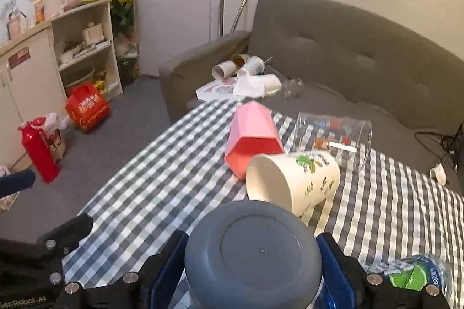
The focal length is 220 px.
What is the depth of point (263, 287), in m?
0.079
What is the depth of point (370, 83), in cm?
83.8
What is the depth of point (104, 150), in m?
1.003
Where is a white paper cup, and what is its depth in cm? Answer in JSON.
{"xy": [293, 181], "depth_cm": 17.8}
